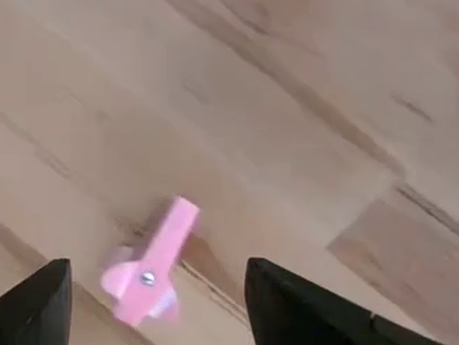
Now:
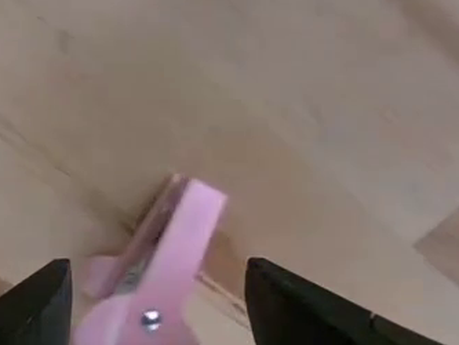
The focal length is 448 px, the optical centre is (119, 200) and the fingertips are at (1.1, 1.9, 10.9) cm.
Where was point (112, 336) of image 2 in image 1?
[124, 284]
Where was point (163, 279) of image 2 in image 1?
[156, 255]
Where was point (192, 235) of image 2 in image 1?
[176, 230]
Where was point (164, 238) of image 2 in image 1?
[158, 231]
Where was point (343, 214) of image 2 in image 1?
[277, 224]
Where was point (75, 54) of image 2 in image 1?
[106, 124]
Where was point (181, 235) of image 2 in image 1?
[169, 229]
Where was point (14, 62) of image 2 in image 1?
[69, 128]
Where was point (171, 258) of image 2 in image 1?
[162, 243]
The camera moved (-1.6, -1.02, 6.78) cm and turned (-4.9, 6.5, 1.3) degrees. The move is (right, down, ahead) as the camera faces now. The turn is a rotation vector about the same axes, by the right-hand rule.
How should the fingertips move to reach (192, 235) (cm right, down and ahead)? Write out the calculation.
In image 1: (176, 230)
Lens distortion: small
With the camera's turn undone = (176, 230) rotated by (4.9, -6.5, -1.3) degrees = (125, 191)
Disparity in x = 125 − 192 = -67 px
Pixels from centre = 125 − 119 = 6 px
Depth = (focal length × move right − pixels from centre × move ahead) ÷ disparity = (448 × (-1.6) − 6 × 6.78) ÷ (-67) = (-716.8 − 40.68) ÷ (-67) = -757.48 ÷ (-67) = 11.3 cm
Right of the camera = (x − centre x) × depth ÷ focal length = (192 − 119) × 11.3 ÷ 448 = 1.8 cm
Down from the camera = (y − centre y) × depth ÷ focal length = (235 − 200) × 11.3 ÷ 448 = 0.9 cm
From the fingertips = (right, down, depth) − fingertips = (1.8, 0.9, 11.3) − (1.1, 1.9, 10.9) = (0.7, -1.0, 0.4) cm
Between the fingers? maybe
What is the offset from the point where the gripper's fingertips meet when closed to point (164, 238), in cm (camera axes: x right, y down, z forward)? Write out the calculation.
In image 1: (158, 231)
Lens distortion: small
With the camera's turn undone = (158, 231) rotated by (4.9, -6.5, -1.3) degrees = (107, 192)
Disparity in x = 107 − 164 = -57 px
Pixels from centre = 107 − 119 = -12 px
Depth = (focal length × move right − pixels from centre × move ahead) ÷ disparity = (448 × (-1.6) − (-12) × 6.78) ÷ (-57) = (-716.8 − (-81.36)) ÷ (-57) = -635.44 ÷ (-57) = 11.1 cm
Right of the camera = (x − centre x) × depth ÷ focal length = (164 − 119) × 11.1 ÷ 448 = 1.1 cm
Down from the camera = (y − centre y) × depth ÷ focal length = (238 − 200) × 11.1 ÷ 448 = 0.9 cm
From the fingertips = (right, down, depth) − fingertips = (1.1, 0.9, 11.1) − (1.1, 1.9, 10.9) = (0.0, -1.0, 0.2) cm
Between the fingers? maybe
